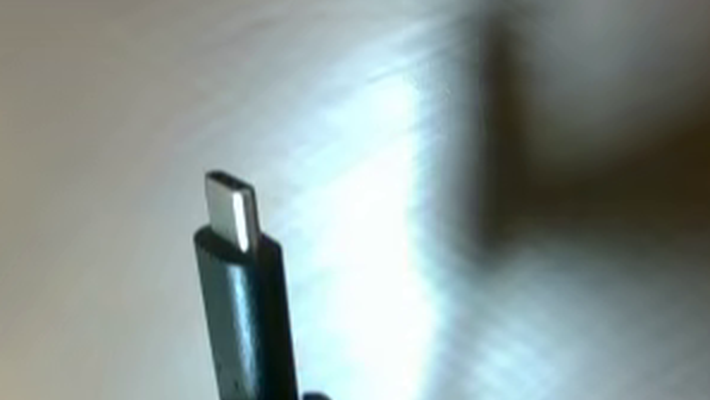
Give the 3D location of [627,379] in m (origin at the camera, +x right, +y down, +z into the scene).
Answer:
(0.035, 0.023, 0.107)

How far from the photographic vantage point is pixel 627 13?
90mm

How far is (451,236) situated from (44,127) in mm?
80

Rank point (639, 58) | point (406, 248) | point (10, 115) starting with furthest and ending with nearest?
point (10, 115)
point (406, 248)
point (639, 58)

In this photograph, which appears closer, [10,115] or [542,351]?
[542,351]

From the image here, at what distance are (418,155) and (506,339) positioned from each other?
0.029 metres

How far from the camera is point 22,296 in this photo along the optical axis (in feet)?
0.536

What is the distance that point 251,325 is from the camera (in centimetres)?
8.3

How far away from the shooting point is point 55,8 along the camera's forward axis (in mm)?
128

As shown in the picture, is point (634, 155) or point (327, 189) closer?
point (634, 155)

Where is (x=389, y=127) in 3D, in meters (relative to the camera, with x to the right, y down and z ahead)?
(0.004, -0.010, 0.109)

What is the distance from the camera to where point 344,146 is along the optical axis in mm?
113

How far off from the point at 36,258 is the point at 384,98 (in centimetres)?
9.0

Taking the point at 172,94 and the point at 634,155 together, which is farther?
the point at 172,94

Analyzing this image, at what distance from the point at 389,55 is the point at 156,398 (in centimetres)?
9.0

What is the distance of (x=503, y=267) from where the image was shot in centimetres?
10.9

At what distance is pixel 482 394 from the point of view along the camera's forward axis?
0.118 meters

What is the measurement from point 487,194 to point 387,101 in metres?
0.018

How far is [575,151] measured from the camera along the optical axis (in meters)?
0.099

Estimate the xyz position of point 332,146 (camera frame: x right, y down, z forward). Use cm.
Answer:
(-0.4, -0.8, 11.4)

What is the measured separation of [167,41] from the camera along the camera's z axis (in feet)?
0.393

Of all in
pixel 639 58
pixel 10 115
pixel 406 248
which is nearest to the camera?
pixel 639 58

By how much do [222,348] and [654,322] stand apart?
5.4cm
